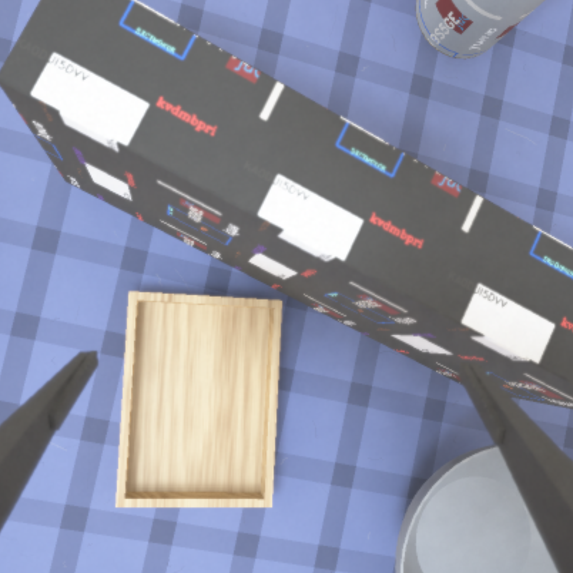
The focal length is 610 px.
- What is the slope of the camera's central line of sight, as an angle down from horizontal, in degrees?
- around 78 deg
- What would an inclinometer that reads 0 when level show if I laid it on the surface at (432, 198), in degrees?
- around 0 deg
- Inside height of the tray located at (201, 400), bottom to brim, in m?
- around 0.013 m
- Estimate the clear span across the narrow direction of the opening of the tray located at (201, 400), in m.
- around 0.068 m
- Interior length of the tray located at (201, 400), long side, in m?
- around 0.096 m
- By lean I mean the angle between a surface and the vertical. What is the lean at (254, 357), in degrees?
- around 90 deg
